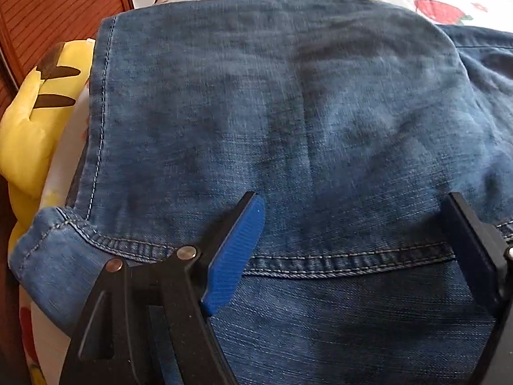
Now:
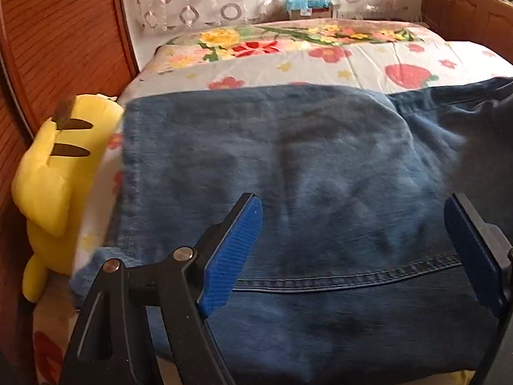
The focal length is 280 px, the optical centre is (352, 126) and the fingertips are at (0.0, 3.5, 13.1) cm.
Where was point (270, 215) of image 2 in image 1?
[283, 156]
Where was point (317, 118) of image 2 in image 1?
[351, 30]
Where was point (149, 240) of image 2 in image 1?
[115, 195]
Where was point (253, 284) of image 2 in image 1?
[262, 265]
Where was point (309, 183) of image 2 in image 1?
[340, 112]
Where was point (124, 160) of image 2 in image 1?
[92, 90]
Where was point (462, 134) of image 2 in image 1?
[510, 77]
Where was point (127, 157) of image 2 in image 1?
[95, 86]
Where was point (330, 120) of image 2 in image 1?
[368, 34]
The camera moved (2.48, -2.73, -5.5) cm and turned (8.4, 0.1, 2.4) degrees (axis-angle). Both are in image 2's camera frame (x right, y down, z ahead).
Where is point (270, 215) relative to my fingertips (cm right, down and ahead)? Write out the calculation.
In image 1: (283, 156)
Lens distortion: too large to triangulate
Depth ≈ 17.3 cm
Right of the camera ≈ -5.4 cm
Down from the camera ≈ 5.9 cm
From the fingertips = (right, down, depth) - fingertips = (-5.4, 5.9, 17.3) - (0.0, 3.5, 13.1) = (-5.4, 2.4, 4.2) cm
Between the fingers? no
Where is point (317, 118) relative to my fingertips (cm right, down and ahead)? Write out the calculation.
In image 1: (351, 30)
Lens distortion: small
With the camera's turn undone = (351, 30) rotated by (-8.4, -0.1, -2.4) degrees = (348, 74)
Parallax in y = 74 - 118 = -44 px
Pixels from centre = 74 - 126 = -52 px
Depth = (focal length × move down - pixels from centre × move ahead) / parallax = (280 × (-2.73) - (-52) × (-5.5)) / (-44) = (-764.4 - 286) / (-44) = -1050.4 / (-44) = 23.9 cm
Right of the camera = (x - centre x) × depth / focal length = (317 - 352) × 23.9 / 280 = -3.0 cm
Down from the camera = (y - centre y) × depth / focal length = (118 - 126) × 23.9 / 280 = -0.7 cm
From the fingertips = (right, down, depth) - fingertips = (-3.0, -0.7, 23.9) - (0.0, 3.5, 13.1) = (-3.0, -4.2, 10.8) cm
Between the fingers? no
